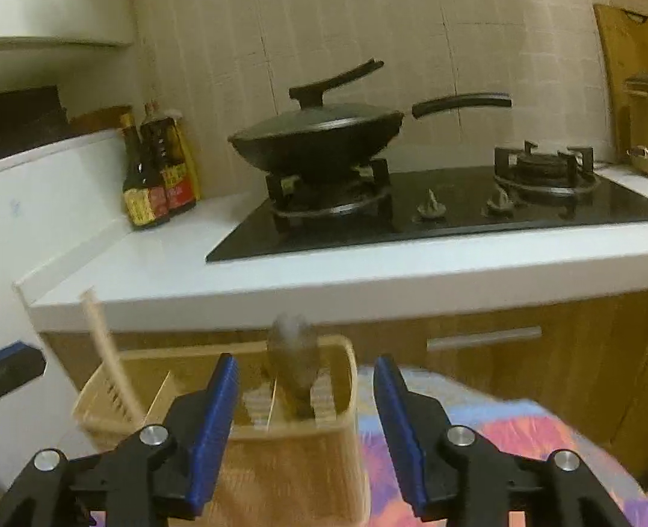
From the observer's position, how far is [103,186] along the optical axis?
2.354 feet

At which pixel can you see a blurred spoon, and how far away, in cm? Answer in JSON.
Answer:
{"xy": [295, 367], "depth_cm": 22.5}

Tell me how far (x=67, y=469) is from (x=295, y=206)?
0.605 meters

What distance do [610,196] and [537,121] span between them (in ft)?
1.313

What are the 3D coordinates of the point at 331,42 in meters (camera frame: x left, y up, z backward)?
(-0.024, 0.542, -0.792)

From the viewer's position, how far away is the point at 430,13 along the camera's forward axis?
72.6 centimetres

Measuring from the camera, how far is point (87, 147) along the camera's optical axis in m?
0.664

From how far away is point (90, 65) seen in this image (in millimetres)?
834

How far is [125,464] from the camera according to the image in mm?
62

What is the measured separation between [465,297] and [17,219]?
0.703 metres

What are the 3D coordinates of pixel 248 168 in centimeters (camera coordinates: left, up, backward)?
(19.9, 25.3, -95.1)

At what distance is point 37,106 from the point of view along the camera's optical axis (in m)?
0.800

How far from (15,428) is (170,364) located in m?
0.479

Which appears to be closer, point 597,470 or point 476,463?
point 476,463

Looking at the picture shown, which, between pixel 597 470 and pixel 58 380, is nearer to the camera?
pixel 597 470

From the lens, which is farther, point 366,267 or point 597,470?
point 366,267

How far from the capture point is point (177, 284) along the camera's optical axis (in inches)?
17.59

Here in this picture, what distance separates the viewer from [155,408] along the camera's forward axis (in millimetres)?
225
